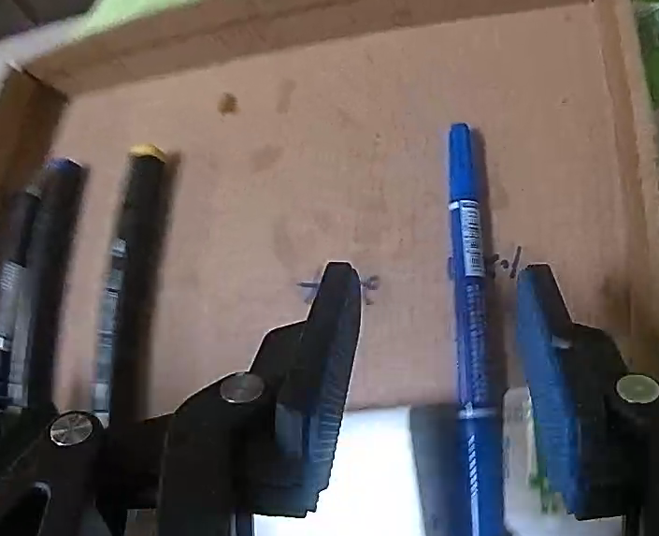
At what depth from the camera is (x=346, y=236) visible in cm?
19.5

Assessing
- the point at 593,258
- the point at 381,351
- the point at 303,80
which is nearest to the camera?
the point at 593,258

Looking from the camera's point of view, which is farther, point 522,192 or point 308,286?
point 308,286

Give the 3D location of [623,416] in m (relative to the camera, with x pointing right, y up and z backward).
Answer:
(0.038, -0.022, -0.070)

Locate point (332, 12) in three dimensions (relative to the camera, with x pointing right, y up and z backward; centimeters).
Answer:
(-0.1, 9.9, -21.1)

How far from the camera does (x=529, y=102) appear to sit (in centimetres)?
17.9

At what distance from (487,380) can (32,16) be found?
2097mm

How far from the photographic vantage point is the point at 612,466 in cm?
6.4

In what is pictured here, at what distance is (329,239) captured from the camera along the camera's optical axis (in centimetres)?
19.7

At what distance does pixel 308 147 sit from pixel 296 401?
0.469ft

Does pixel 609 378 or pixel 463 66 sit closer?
pixel 609 378

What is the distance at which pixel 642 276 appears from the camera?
0.125 m

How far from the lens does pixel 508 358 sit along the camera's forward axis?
0.524 feet

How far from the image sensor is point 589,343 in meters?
0.086

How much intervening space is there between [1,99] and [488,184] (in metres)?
0.257

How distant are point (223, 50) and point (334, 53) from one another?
54 millimetres

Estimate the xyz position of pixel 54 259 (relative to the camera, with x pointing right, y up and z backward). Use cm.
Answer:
(-13.1, -0.2, -25.4)

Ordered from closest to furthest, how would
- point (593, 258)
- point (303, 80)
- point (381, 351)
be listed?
point (593, 258) → point (381, 351) → point (303, 80)

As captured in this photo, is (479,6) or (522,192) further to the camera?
(479,6)

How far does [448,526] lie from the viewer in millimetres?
146

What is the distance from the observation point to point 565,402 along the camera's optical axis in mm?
75

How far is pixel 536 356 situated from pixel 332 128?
0.138 metres

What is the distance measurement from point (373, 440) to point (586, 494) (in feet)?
0.286
